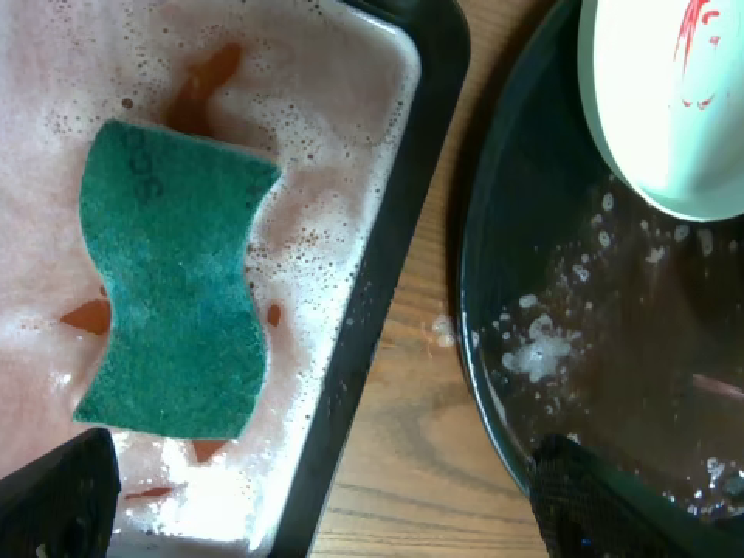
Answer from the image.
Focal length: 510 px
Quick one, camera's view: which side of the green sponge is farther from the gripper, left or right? left
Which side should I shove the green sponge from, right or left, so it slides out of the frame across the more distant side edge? left
